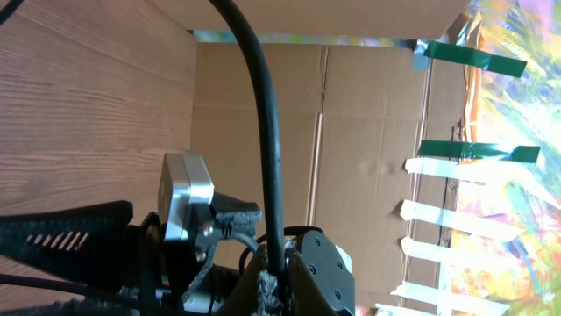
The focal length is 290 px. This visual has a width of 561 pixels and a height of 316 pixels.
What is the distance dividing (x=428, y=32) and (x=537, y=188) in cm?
55.6

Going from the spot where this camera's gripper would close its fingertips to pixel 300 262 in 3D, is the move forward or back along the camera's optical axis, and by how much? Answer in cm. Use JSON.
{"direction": "back", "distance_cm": 1.7}

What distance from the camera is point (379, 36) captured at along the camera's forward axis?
811 mm

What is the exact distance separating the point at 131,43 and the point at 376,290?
0.99m

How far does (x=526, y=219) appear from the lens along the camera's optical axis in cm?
83.0

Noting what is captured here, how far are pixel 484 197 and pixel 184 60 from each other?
101.3 cm

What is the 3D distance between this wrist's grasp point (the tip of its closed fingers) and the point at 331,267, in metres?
0.13

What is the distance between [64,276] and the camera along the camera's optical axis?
18.9 centimetres

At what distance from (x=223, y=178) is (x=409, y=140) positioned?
0.61 meters

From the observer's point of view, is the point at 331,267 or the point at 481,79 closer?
the point at 331,267

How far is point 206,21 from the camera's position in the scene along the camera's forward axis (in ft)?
2.69

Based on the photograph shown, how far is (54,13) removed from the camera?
486mm

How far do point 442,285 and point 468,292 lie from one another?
77mm

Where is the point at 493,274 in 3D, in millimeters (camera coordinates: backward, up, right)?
(-852, -350, 640)

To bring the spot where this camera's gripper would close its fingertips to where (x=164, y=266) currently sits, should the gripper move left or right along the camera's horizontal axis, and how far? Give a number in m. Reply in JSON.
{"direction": "left", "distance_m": 0.074}

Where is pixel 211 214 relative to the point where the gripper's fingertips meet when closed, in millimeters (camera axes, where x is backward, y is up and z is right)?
(-65, 2, -38)

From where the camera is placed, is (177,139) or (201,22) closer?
(201,22)

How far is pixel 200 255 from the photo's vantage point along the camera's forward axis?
0.17 meters

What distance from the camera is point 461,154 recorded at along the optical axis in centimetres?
84.9

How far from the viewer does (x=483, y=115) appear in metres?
0.83

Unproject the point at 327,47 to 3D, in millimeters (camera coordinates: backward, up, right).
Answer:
(-900, 350, 145)

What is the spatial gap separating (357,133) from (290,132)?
21.2 cm

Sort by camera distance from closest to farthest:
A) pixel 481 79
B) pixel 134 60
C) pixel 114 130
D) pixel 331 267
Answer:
pixel 331 267, pixel 114 130, pixel 134 60, pixel 481 79

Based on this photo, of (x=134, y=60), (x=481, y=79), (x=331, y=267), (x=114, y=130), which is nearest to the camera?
(x=331, y=267)

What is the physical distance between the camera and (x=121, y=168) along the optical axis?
26.54 inches

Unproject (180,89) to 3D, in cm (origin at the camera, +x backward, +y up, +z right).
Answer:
(-89.4, 21.8, -31.9)

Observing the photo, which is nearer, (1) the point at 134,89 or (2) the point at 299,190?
(1) the point at 134,89
